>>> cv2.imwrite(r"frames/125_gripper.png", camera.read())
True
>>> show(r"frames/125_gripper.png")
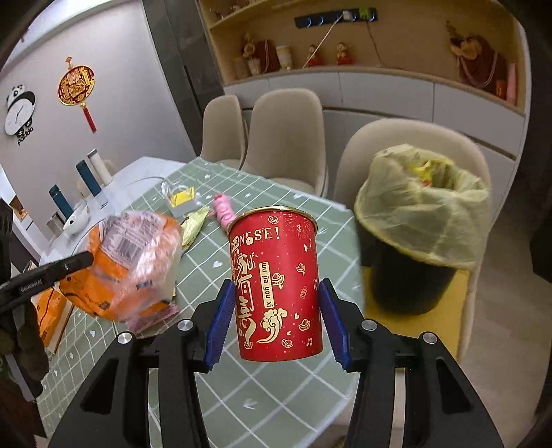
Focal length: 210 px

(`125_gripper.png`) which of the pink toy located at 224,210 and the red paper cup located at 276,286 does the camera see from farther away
The pink toy
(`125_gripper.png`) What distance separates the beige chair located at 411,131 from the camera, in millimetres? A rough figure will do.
344 millimeters
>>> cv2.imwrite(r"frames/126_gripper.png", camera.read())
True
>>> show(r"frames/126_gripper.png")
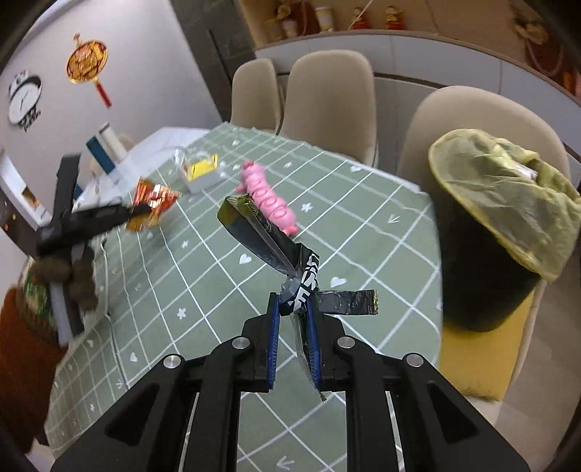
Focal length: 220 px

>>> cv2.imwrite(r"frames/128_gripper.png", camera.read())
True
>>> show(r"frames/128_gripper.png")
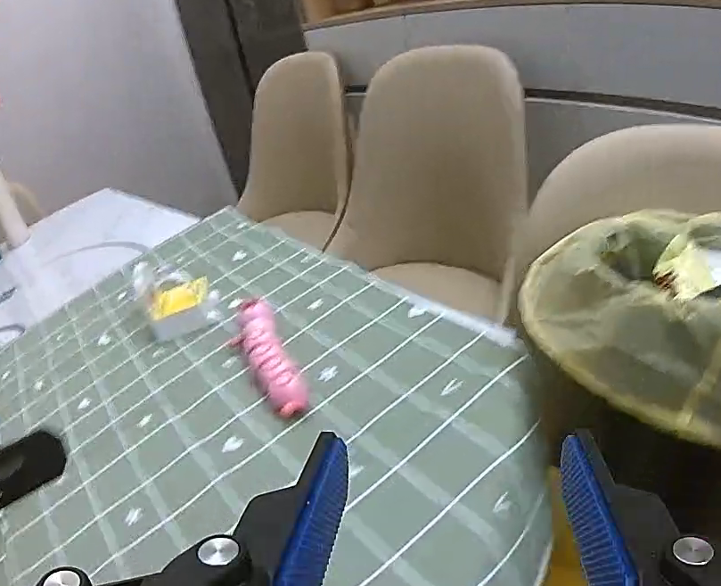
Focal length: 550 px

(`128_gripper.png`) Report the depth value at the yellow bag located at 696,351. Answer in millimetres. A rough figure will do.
261 millimeters
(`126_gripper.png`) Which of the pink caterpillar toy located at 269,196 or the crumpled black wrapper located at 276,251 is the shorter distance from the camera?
The crumpled black wrapper
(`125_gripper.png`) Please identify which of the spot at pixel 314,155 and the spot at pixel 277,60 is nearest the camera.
The spot at pixel 314,155
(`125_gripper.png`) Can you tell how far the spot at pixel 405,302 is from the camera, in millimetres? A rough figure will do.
346 millimeters
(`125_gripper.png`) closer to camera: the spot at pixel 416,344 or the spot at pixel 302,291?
The spot at pixel 416,344
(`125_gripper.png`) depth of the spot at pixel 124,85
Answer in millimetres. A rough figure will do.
1201 millimeters
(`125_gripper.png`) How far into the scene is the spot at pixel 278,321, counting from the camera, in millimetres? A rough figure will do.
100 millimeters
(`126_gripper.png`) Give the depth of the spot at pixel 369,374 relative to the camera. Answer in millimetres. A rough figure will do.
58 millimeters
